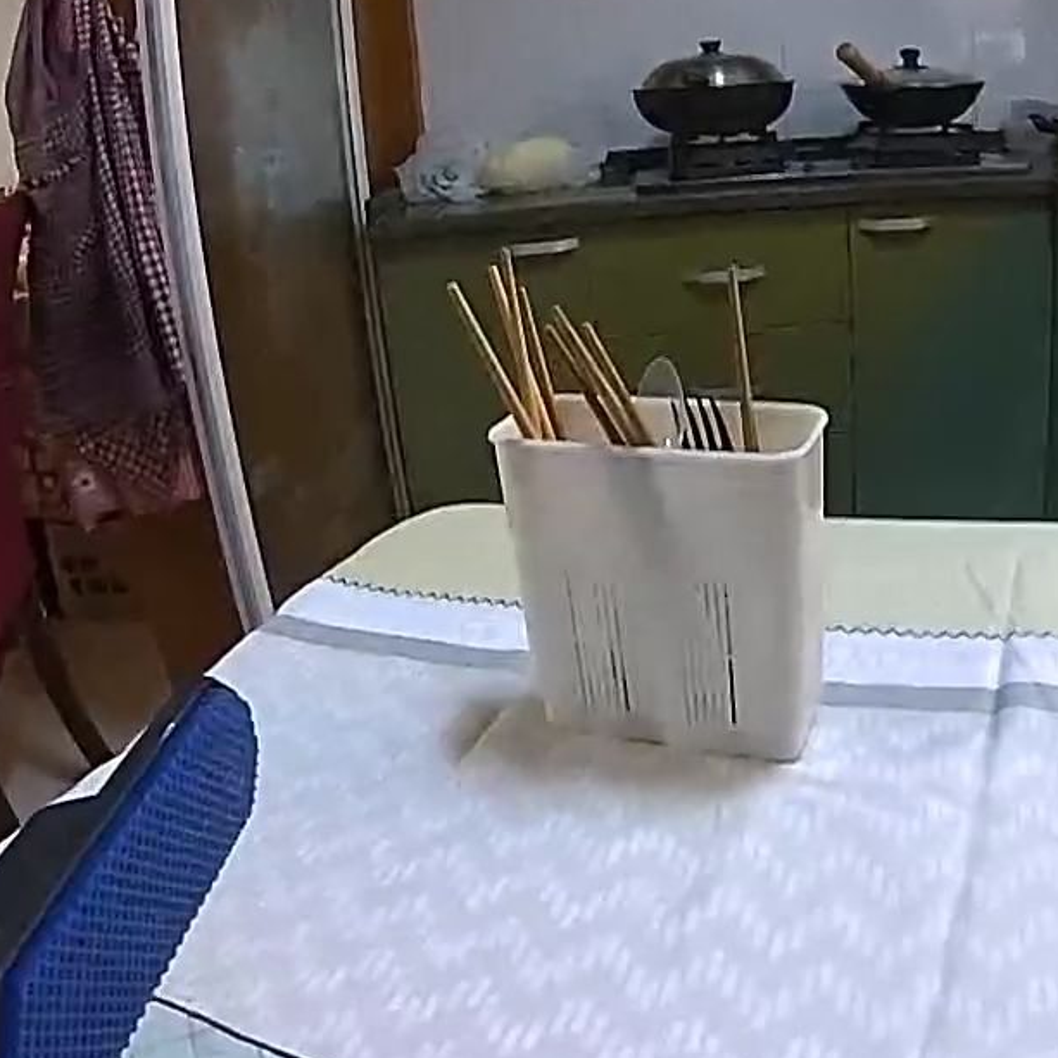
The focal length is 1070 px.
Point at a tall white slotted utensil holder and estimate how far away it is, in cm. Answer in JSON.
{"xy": [667, 570], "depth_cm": 45.9}
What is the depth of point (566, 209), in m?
1.89
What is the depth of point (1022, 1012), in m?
0.32
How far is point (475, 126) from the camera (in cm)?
237.3
